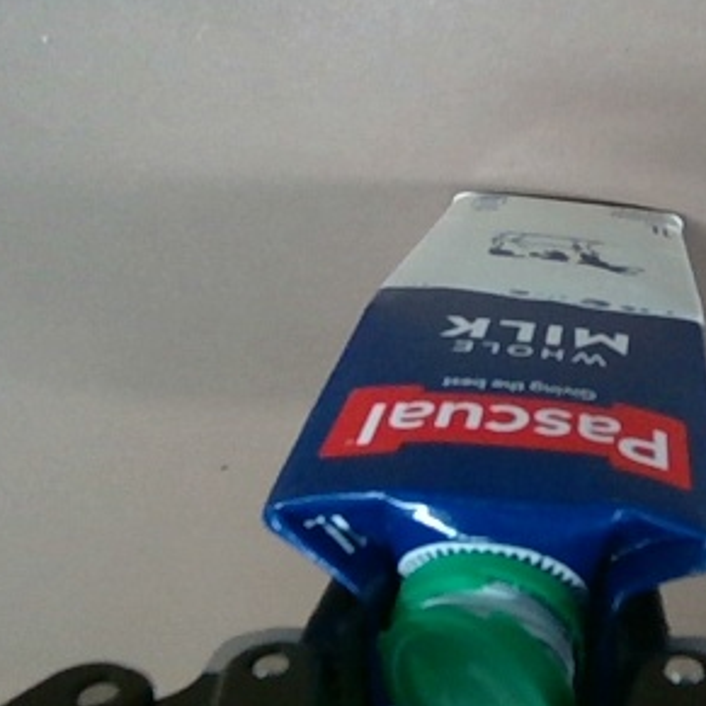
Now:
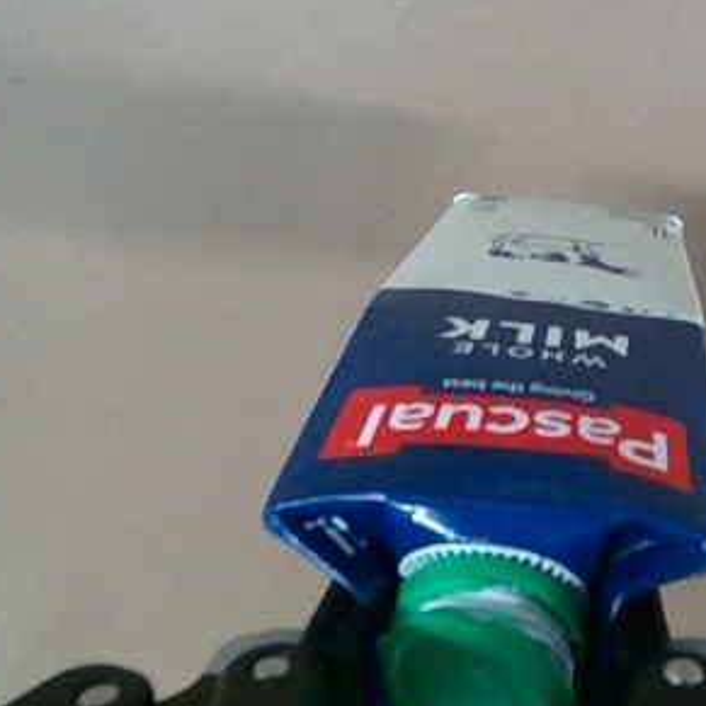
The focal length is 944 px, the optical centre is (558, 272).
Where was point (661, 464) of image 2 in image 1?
moved
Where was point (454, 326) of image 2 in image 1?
moved
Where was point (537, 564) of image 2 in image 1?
moved
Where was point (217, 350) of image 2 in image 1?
out of view
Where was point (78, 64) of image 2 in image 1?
hidden
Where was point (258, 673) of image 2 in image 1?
on the gripper
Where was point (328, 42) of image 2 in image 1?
hidden
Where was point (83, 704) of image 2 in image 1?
on the gripper
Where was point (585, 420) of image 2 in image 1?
moved
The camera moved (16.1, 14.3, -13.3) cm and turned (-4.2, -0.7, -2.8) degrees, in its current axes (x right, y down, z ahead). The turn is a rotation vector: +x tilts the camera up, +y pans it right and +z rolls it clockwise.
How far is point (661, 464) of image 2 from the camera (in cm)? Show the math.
Same point in image 1: it moved, so can't triangulate
Depth by eye ≈ 14.7 cm
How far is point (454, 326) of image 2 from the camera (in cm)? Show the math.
Same point in image 1: it moved, so can't triangulate
Depth by eye ≈ 18.5 cm
